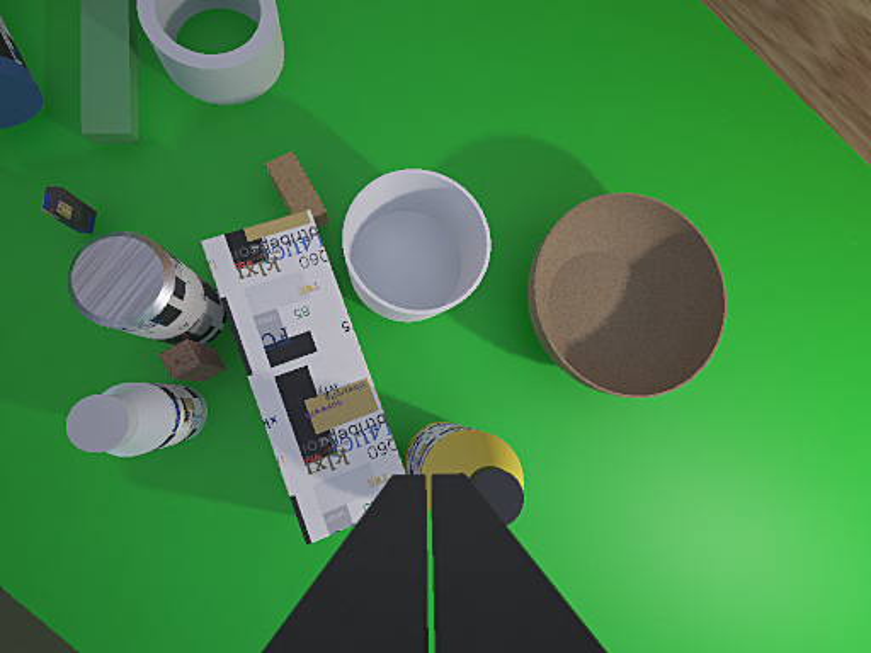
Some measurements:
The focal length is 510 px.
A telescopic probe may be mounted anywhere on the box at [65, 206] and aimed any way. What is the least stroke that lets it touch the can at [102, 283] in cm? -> Approx. 7.1 cm
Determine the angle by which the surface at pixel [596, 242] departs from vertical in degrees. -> Approx. 55°
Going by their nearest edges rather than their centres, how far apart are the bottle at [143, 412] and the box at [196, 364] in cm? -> Approx. 0.8 cm
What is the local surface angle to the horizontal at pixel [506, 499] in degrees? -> Approx. 0°
